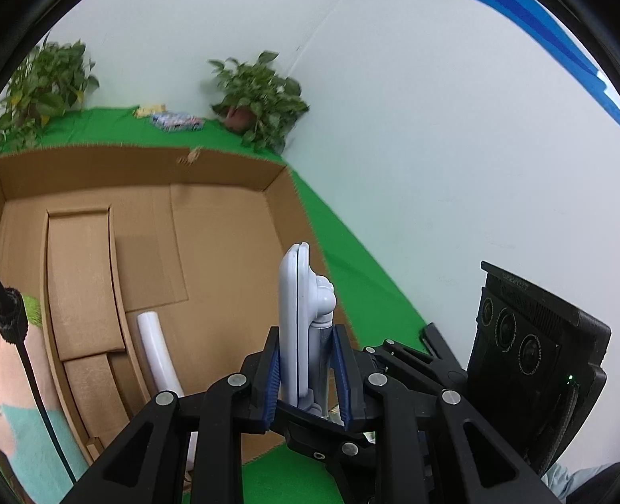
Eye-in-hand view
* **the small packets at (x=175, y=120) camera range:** 26 inches
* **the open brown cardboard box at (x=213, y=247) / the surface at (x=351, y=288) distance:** 13 inches
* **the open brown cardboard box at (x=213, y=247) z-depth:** 12 inches
